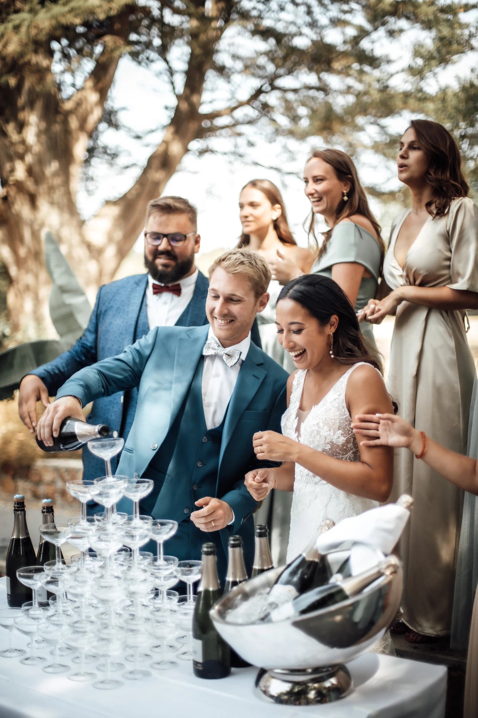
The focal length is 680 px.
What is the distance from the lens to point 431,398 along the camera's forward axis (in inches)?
109

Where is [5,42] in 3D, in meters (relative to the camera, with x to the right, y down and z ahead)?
(-1.88, -2.55, 5.51)

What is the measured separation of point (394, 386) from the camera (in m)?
2.94

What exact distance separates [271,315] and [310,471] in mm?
1652

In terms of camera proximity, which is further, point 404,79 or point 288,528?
point 404,79

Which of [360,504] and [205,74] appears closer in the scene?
[360,504]

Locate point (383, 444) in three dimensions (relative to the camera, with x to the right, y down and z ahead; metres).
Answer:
(0.40, 0.24, 1.88)

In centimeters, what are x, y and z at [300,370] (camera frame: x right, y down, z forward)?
(21, 4, 228)

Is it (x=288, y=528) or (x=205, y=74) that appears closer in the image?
(x=288, y=528)

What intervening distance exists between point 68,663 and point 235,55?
4.91 m

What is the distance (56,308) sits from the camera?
19.0ft

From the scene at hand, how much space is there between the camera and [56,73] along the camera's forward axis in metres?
5.69

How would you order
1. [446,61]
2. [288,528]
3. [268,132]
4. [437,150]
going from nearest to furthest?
1. [437,150]
2. [288,528]
3. [446,61]
4. [268,132]

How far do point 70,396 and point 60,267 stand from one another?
4.04m

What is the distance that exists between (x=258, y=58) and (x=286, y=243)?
2.26 m

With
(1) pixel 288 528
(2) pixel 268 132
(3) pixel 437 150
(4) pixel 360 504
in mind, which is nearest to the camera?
(4) pixel 360 504

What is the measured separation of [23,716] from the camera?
1.27m

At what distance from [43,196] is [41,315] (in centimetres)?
101

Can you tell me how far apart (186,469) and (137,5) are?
15.3ft

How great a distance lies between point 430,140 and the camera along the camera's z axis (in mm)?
2783

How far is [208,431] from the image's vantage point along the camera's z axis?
2.12 metres

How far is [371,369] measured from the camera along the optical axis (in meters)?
2.02

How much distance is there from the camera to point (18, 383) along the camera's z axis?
5516 millimetres
